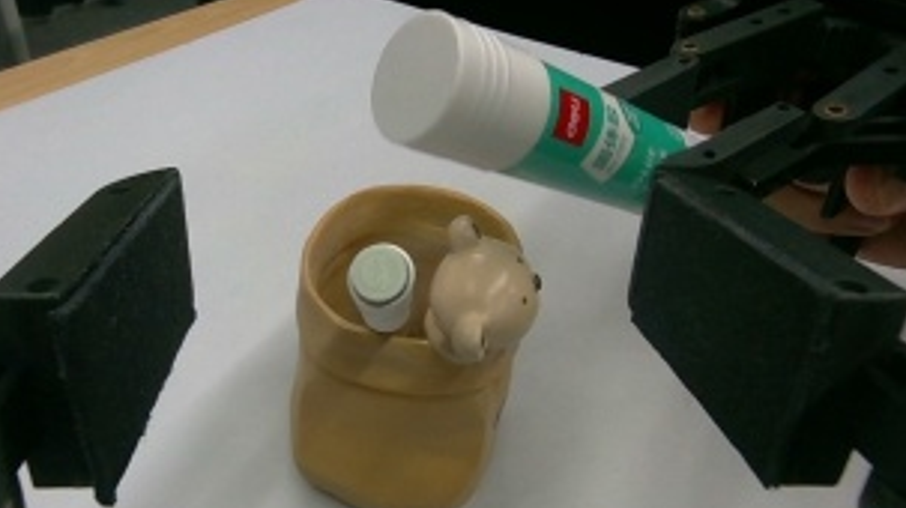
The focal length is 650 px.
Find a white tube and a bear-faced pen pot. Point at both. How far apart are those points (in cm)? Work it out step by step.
White tube: at (381, 285), depth ≈ 11.7 cm
Bear-faced pen pot: at (402, 378), depth ≈ 17.2 cm
Gap across the image ≈ 2.9 cm
Depth gap = 17.2 - 11.7 = 5.5 cm
Total distance = sqrt(gap across the image^2 + depth gap^2) = sqrt(2.9^2 + 5.5^2) = 6.2 cm
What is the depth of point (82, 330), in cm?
7.4
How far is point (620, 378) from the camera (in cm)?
26.4
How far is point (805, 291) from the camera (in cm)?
7.3
